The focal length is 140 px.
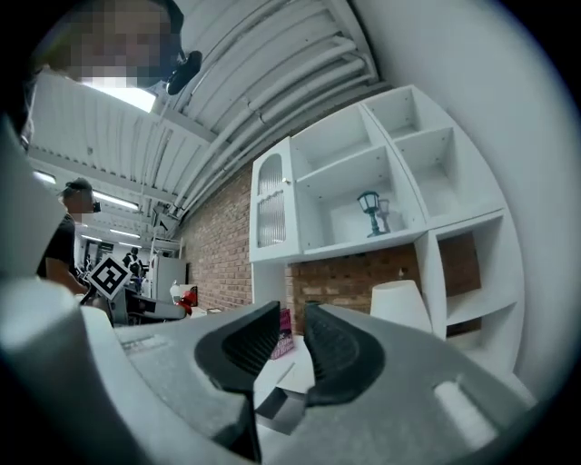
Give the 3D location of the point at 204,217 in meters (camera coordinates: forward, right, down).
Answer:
(2.020, -1.417, -0.233)

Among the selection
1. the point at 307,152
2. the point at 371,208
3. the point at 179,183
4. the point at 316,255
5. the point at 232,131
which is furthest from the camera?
the point at 179,183

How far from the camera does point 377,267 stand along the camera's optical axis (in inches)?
23.33

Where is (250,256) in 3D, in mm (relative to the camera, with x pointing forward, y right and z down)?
(651, -203, 122)

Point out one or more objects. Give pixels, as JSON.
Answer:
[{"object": "box", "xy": [280, 406]}]

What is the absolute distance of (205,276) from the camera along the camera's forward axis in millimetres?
1608

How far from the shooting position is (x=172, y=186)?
223.1 cm

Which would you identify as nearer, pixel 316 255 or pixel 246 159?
pixel 316 255

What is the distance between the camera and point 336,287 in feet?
2.249

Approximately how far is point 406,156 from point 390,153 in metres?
0.126

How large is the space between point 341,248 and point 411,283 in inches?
9.97

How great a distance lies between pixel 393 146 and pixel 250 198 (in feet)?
4.091

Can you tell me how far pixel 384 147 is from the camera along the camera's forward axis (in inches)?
15.52

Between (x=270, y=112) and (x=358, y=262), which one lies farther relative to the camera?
(x=270, y=112)

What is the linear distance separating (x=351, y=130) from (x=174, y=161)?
2552mm

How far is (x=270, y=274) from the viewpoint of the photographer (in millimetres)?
722

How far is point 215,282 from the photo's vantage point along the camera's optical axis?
1417mm

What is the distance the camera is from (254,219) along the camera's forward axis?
27.10 inches
